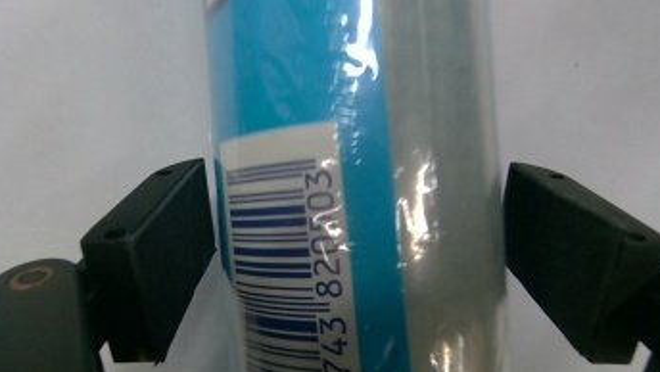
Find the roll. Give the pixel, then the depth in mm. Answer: (353, 83), 67mm
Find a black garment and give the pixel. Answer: Not in this picture.
